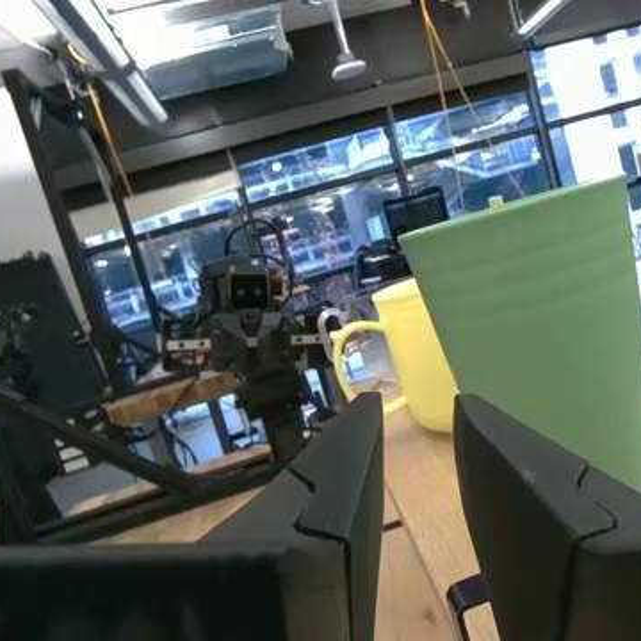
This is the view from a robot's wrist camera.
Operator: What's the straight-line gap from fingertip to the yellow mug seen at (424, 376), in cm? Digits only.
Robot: 22
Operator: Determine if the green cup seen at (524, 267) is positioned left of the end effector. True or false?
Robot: false
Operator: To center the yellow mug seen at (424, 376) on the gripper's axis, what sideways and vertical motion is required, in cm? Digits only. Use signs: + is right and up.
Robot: 2, -9
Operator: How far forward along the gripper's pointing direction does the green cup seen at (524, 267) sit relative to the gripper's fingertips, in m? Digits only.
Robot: 0.08
